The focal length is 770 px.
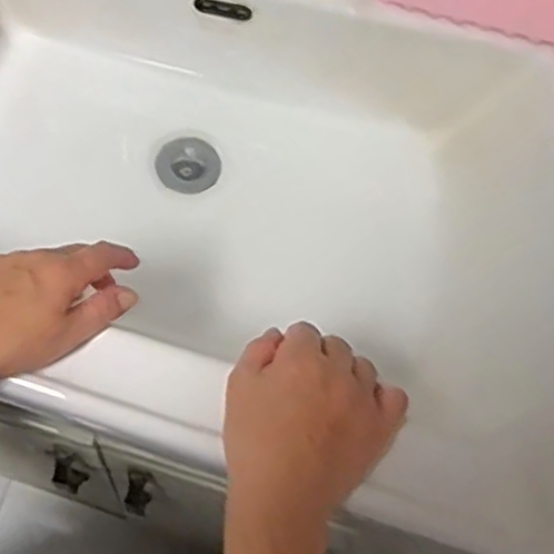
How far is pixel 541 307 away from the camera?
23.03 inches

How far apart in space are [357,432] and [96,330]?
167mm

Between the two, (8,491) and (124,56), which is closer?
(124,56)

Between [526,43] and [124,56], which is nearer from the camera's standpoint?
[526,43]

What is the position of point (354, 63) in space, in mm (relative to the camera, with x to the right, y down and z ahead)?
(69, -193, 691)

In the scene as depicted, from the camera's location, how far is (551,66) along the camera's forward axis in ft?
2.103

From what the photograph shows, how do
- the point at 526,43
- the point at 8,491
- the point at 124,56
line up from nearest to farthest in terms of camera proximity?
1. the point at 526,43
2. the point at 124,56
3. the point at 8,491

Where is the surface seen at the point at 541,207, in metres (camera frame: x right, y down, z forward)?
(0.187, -0.054, 0.595)

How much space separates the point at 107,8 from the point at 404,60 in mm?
277

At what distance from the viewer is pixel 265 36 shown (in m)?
0.678

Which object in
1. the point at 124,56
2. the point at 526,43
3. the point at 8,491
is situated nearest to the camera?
the point at 526,43

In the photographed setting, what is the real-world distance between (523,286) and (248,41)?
0.306m

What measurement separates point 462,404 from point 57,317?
0.300 metres

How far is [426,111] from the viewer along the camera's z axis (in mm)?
716

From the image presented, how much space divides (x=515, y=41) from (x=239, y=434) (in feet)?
1.300

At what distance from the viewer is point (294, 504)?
42.5 cm

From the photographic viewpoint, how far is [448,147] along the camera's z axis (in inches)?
28.75

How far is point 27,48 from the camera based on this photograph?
71.6 centimetres

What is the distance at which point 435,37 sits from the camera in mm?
648

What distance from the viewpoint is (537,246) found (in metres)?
0.592

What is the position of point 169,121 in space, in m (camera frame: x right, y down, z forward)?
(-0.104, -0.150, 0.728)

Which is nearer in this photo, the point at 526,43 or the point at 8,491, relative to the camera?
the point at 526,43

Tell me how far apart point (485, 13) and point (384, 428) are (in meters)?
0.344
